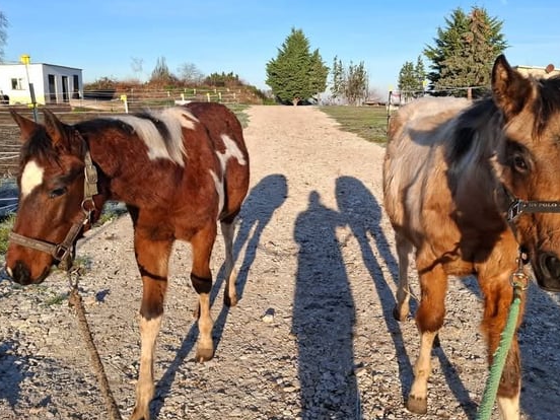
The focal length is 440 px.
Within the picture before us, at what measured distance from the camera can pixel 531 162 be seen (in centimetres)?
187

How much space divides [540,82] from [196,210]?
2.41 metres

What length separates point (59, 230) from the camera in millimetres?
2575

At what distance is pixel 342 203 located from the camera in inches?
357

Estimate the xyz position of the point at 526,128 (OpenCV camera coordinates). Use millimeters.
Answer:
(1065, -353, 1890)

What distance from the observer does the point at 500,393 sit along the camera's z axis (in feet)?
8.41

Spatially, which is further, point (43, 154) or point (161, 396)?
point (161, 396)

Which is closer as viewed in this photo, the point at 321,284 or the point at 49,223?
the point at 49,223

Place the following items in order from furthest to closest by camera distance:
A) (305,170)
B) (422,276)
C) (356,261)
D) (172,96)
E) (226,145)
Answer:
(172,96) > (305,170) > (356,261) > (226,145) > (422,276)

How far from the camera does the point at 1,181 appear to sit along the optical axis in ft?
32.2

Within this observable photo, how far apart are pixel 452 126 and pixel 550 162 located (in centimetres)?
126

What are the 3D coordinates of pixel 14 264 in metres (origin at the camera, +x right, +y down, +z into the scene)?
(-1.48, 0.30, 2.50)

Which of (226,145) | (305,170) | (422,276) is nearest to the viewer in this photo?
(422,276)

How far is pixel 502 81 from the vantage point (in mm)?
1937

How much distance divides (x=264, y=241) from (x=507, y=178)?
507 centimetres

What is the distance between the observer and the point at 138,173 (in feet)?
9.80

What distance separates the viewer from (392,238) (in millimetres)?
6909

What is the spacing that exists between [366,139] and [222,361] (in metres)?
17.0

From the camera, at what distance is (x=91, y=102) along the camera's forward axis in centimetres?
3412

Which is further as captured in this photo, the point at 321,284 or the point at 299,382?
the point at 321,284

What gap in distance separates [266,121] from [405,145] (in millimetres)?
25815

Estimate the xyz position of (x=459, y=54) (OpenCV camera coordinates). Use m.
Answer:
(16.02, -13.92, 39.17)

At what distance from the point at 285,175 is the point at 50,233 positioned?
979cm
